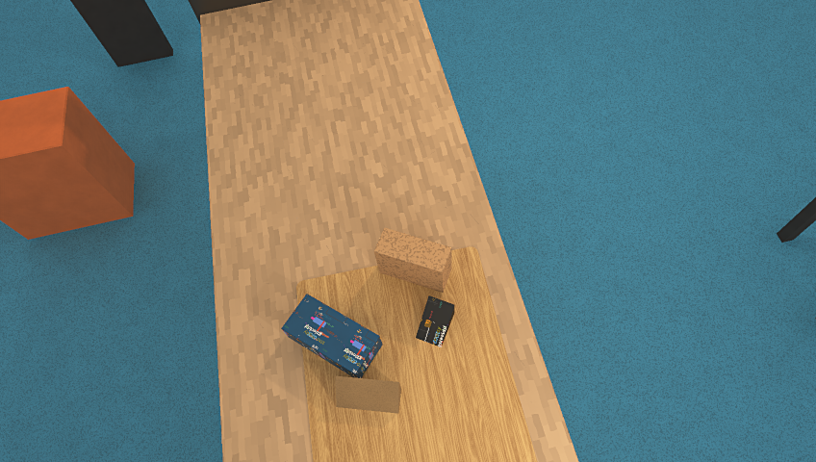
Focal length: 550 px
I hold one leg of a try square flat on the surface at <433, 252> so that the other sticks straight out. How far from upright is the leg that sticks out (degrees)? 0
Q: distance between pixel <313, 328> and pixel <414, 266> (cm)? 20.6
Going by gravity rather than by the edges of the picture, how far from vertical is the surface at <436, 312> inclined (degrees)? 60
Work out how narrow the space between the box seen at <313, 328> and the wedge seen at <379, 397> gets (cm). 0.6
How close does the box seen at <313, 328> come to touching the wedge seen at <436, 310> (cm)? 6.0
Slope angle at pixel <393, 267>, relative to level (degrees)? 90
